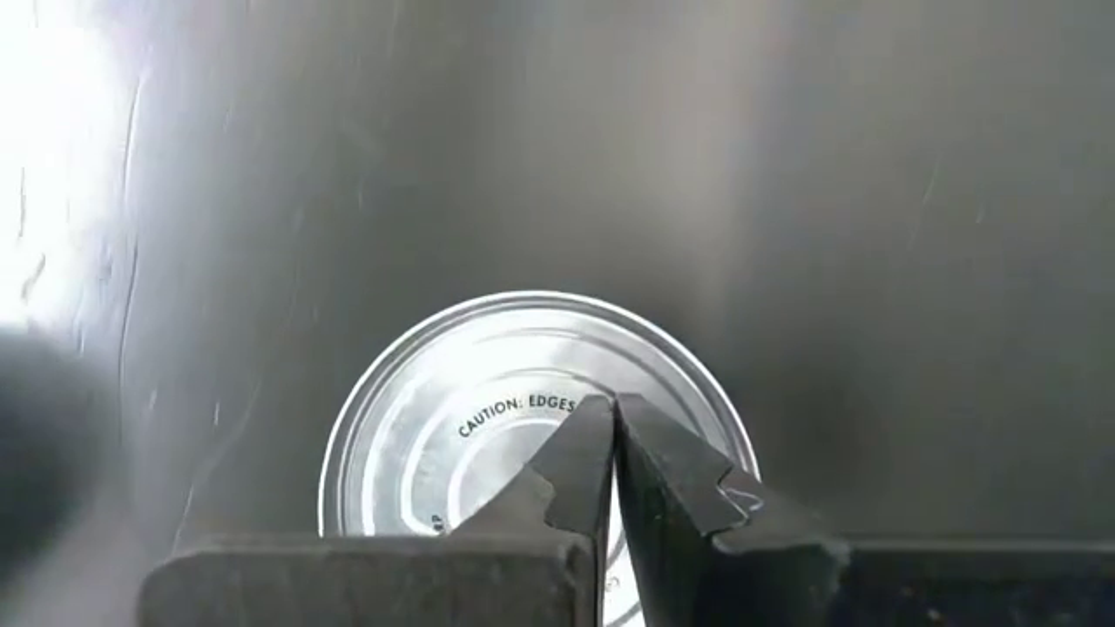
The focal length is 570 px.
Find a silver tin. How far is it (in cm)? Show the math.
Location: (471, 389)
Edges: (330, 439), (706, 369)
Size in pixels = √((706 - 330)² + (439 - 369)²) = 382 px
True size ≈ 9.6 cm
Depth = focal length · true size / size in pixels = 570 · 9.6 / 382 = 14.3 cm
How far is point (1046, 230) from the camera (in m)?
0.128
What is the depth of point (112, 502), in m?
0.152
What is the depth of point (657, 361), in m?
0.134
